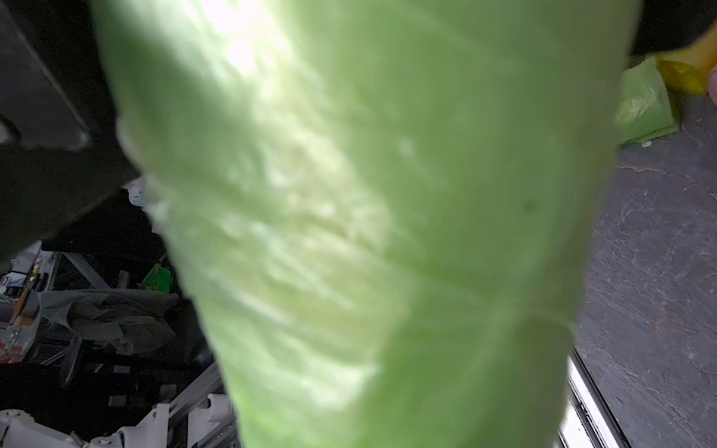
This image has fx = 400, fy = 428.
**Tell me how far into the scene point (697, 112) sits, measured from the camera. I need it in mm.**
Estimated at 329 mm.

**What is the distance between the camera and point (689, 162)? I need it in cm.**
32.1 cm, roughly.

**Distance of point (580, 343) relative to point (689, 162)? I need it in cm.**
The distance is about 17.7 cm.

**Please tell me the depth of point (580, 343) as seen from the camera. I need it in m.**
It's roughly 0.344 m from the lens.

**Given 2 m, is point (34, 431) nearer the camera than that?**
Yes.

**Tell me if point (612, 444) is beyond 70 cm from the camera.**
No.

